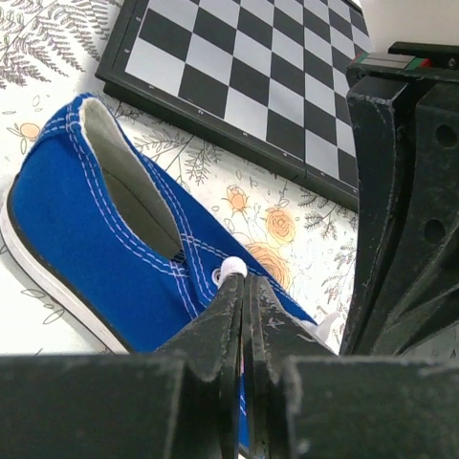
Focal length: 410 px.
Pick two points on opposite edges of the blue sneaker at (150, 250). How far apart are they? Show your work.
Real span ≈ 7.7 cm
Edge pixels: (79, 320), (198, 204)
Span in the image = √((198 − 79)² + (320 − 204)²) = 166 px
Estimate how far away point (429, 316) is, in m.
0.174
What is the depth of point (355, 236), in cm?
35.0
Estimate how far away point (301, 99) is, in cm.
35.2
